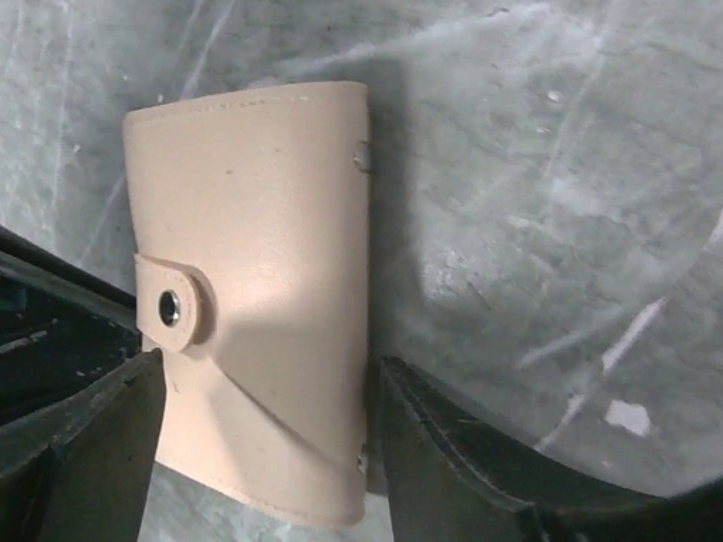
the point at 361,277 or the point at 648,170 nearer to camera
The point at 648,170
Tell me the distance from the viewpoint to the point at 84,213. In inches, please.
9.5 in
Tell me which of the point at 374,71 and the point at 39,474 is more distant from the lens.
The point at 374,71
Can you tell me whether the point at 198,518 or the point at 605,433 is closer to the camera?
The point at 605,433
how far is the point at 605,433 from the point at 361,277 in real life
In inches, please.
2.3 in
